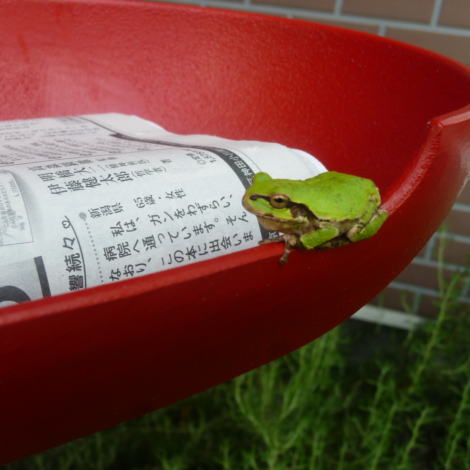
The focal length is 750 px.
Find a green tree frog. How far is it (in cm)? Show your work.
Pixel: (316, 209)
Endpoints: (243, 205), (387, 213)
Size in the image = √((387 − 243)² + (213 − 205)²) = 144 px
Real size ≈ 3.2 cm
Distance = focal length × real size ÷ size in the image = 750 × 3.2 ÷ 144 = 16.7 cm
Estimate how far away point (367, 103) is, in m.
0.242
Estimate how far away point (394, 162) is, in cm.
23.1
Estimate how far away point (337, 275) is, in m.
0.163
